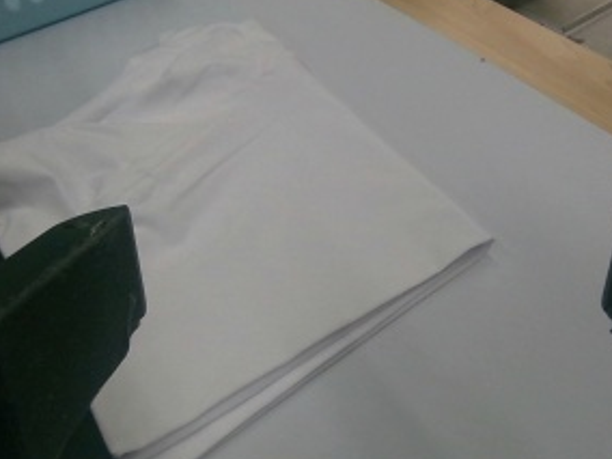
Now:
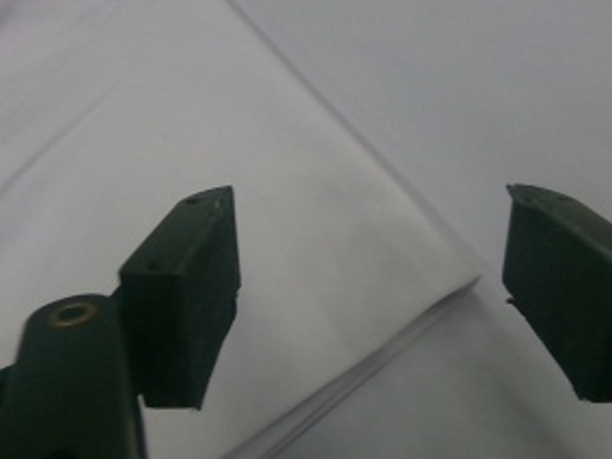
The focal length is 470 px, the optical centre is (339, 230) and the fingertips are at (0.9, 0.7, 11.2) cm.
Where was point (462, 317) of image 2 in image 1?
[483, 267]
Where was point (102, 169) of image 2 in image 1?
[258, 174]
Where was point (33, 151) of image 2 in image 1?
[217, 161]
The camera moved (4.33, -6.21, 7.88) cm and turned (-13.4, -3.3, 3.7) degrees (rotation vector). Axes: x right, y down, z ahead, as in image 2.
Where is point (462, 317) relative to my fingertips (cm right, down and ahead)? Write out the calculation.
Match in image 1: (483, 267)
Lens distortion: small
With the camera's turn undone = (483, 267) rotated by (13.4, 3.3, -3.7) degrees = (514, 145)
Disparity in y = 145 - 317 = -172 px
Pixels from centre = 145 - 230 = -85 px
Depth = (focal length * move down - pixels from centre * move ahead) / disparity = (470 * (-6.21) - (-85) * 7.88) / (-172) = (-2918.7 - (-669.8)) / (-172) = -2248.9 / (-172) = 13.1 cm
Right of the camera = (x - centre x) * depth / focal length = (462 - 339) * 13.1 / 470 = 3.4 cm
Down from the camera = (y - centre y) * depth / focal length = (317 - 230) * 13.1 / 470 = 2.4 cm
Offset = (right, down, depth) - fingertips = (3.4, 2.4, 13.1) - (0.9, 0.7, 11.2) = (2.5, 1.7, 1.9) cm
Between the fingers? no
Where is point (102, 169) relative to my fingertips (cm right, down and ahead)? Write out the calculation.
Match in image 1: (258, 174)
Lens distortion: small
With the camera's turn undone = (258, 174) rotated by (13.4, 3.3, -3.7) degrees = (275, 63)
Disparity in x = 275 - 102 = 173 px
Pixels from centre = 275 - 339 = -64 px
Depth = (focal length * move right - pixels from centre * move ahead) / disparity = (470 * 4.33 - (-64) * 7.88) / 173 = (2035.1 - (-504.32)) / 173 = 2539.42 / 173 = 14.7 cm
Right of the camera = (x - centre x) * depth / focal length = (102 - 339) * 14.7 / 470 = -7.4 cm
Down from the camera = (y - centre y) * depth / focal length = (169 - 230) * 14.7 / 470 = -1.9 cm
Offset = (right, down, depth) - fingertips = (-7.4, -1.9, 14.7) - (0.9, 0.7, 11.2) = (-8.3, -2.6, 3.5) cm
Between the fingers? no
